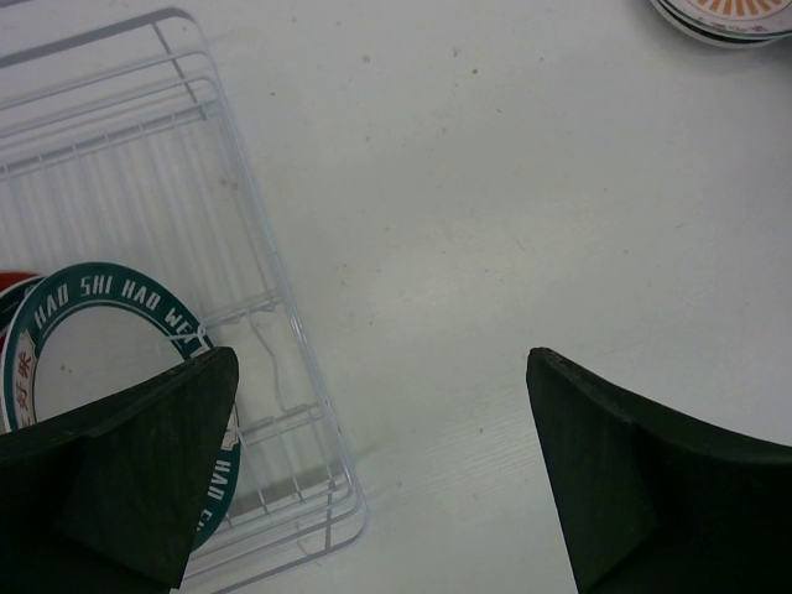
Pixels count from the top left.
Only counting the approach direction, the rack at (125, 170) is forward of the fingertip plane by 11.6 in.
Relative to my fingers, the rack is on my left.
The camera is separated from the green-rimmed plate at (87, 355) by 16.3 in.
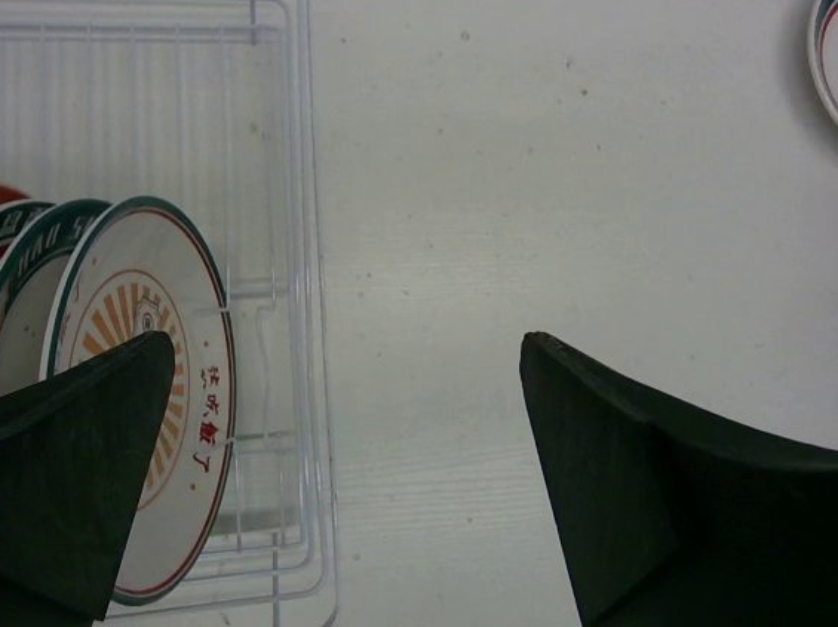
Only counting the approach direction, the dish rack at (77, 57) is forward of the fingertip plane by 11.9 in.
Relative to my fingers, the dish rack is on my left.
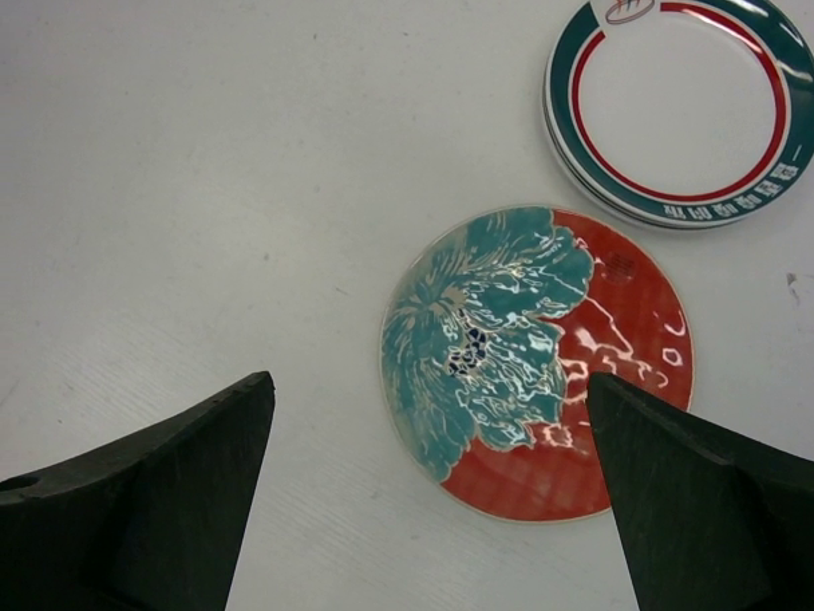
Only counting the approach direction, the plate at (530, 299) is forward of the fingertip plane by 6.6 in.
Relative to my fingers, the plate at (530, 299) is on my right.
